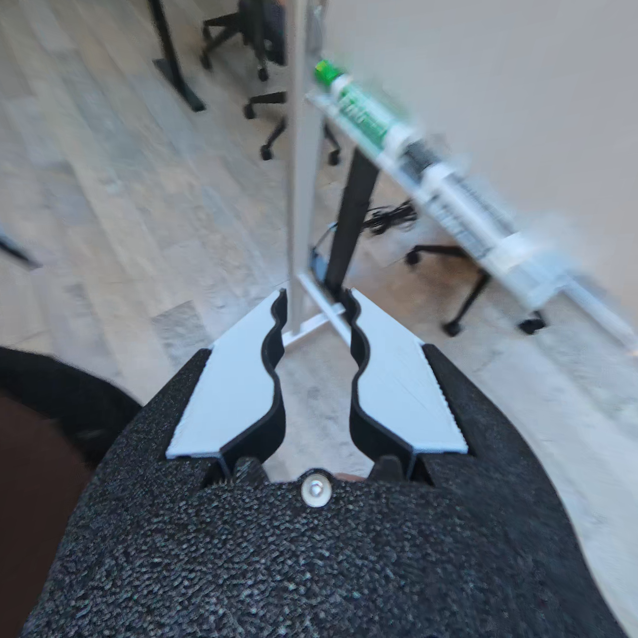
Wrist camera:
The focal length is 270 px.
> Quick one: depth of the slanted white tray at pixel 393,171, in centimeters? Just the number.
22.7
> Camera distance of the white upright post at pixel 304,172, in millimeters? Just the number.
390
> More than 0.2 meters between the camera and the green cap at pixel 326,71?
Yep.
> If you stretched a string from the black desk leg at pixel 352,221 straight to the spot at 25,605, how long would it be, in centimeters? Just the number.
83.2
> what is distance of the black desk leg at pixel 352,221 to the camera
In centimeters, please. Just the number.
79.7
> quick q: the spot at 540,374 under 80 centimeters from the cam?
Nope.
